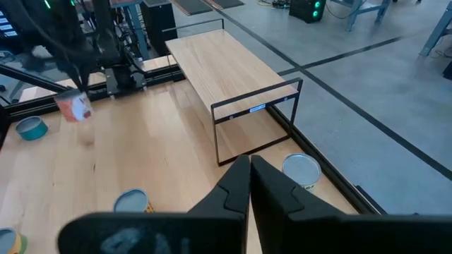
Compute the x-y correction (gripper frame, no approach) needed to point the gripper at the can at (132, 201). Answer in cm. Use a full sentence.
The in-plane displacement from the gripper axis to the can at (132, 201) amounts to 18.7 centimeters left and 22.7 centimeters down.
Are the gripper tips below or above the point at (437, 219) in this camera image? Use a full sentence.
The gripper tips appear above the point at (437, 219) in the camera image.
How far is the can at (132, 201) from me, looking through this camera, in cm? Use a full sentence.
The can at (132, 201) sits 42.4 centimeters from the camera.
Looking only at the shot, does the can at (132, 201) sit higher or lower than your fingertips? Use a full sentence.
In the shot, the can at (132, 201) appears lower than the fingertips.
